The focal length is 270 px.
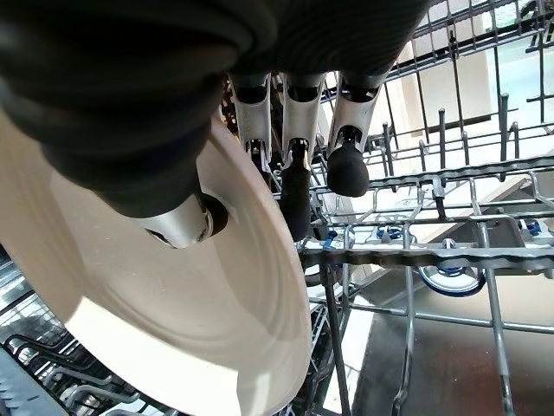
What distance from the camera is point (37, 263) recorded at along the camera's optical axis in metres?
0.19

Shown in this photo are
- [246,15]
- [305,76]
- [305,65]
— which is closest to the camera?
[246,15]

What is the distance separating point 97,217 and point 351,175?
0.529 ft

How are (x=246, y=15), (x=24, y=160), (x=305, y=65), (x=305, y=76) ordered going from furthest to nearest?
1. (x=24, y=160)
2. (x=305, y=76)
3. (x=305, y=65)
4. (x=246, y=15)

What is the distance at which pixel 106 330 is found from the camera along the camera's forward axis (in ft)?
0.69

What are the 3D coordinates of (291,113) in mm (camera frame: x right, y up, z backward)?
(14, 56, -140)

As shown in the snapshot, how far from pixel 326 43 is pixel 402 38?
0.02 metres

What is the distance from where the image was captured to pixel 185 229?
9.1cm

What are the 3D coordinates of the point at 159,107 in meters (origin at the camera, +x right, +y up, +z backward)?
(-0.020, 0.022, -0.052)

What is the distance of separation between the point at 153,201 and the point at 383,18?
0.07 meters

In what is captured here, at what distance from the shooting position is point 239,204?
106mm

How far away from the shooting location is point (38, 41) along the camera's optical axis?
0.132 feet

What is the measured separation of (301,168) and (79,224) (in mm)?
154

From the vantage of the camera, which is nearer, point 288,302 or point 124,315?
point 288,302

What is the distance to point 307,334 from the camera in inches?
4.74

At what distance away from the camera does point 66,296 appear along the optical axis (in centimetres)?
20.1

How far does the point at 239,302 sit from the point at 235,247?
44 millimetres

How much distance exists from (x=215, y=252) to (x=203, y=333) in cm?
7.2

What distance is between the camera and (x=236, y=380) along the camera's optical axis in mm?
178

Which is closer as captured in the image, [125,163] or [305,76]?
[125,163]

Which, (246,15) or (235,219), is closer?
(246,15)

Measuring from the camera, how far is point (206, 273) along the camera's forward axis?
0.17 metres

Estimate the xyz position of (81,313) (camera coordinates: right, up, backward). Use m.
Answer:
(-0.137, -0.069, -0.207)
